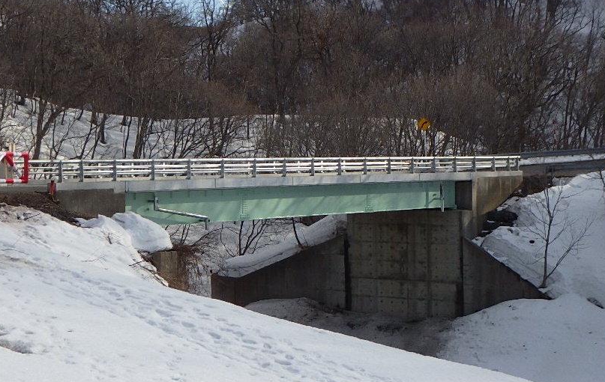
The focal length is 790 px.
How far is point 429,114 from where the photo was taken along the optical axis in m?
46.1

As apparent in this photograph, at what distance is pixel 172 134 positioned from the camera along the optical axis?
5373 centimetres

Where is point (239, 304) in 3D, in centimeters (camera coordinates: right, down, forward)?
(-288, 518, 3593)

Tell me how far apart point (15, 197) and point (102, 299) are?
6772 mm

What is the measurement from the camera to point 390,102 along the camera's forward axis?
47438 mm

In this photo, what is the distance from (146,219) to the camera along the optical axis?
62.2 feet

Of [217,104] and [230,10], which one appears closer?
[217,104]

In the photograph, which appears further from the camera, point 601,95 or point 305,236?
point 601,95

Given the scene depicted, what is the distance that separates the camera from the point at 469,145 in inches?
1859

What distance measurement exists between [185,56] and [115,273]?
5049cm

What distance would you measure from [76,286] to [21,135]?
3760 centimetres

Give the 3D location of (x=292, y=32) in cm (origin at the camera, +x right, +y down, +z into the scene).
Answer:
(-89, -1351, 6675)

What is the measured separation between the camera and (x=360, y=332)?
32.4 metres

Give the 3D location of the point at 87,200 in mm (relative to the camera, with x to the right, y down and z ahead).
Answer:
(-5204, 228, 18822)

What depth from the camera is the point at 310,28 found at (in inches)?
2613

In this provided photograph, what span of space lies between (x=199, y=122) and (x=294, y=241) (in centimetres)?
1735

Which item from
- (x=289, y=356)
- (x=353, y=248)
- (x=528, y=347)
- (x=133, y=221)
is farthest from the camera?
(x=353, y=248)

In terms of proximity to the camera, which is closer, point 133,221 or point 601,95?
point 133,221

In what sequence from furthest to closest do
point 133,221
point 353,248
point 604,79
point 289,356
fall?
point 604,79, point 353,248, point 133,221, point 289,356

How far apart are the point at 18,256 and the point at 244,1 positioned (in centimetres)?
6040

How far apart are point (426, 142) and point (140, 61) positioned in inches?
829

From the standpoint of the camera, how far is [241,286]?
118 feet

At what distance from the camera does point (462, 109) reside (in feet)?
152
